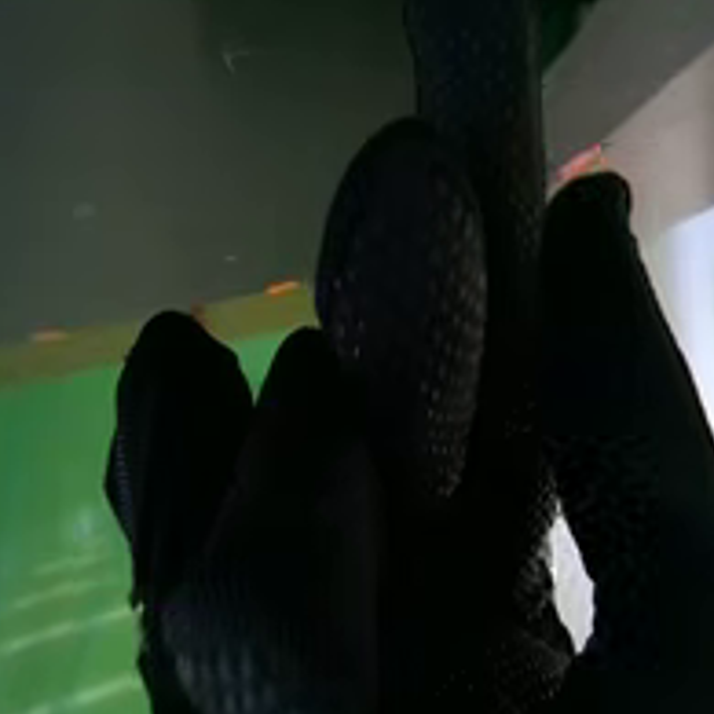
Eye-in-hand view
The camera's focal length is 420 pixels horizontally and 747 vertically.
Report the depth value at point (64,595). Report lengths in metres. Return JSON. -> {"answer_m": 1.122}
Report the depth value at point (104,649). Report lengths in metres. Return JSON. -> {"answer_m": 1.131}
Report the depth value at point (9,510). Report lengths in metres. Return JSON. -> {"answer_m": 1.118}
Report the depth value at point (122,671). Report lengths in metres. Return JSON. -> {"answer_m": 1.137}
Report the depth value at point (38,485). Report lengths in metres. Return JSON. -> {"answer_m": 1.134}
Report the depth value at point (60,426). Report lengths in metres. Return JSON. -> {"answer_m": 1.155}
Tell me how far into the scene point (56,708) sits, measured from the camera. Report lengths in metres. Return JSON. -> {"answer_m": 1.098}
